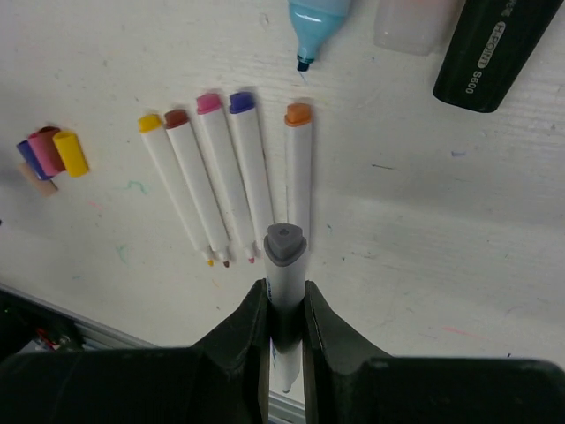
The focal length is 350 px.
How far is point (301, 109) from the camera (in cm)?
15.7
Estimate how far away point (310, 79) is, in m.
0.154
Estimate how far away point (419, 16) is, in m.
0.114
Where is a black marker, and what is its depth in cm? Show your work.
Pixel: (499, 33)
Opposite edges: (458, 24), (524, 64)
Apparent size = √((524 - 458)² + (64 - 24)²) = 77 px
Physical size ≈ 2.6 cm
Distance = focal length × physical size / apparent size = 350 × 2.6 / 77 = 11.8 cm
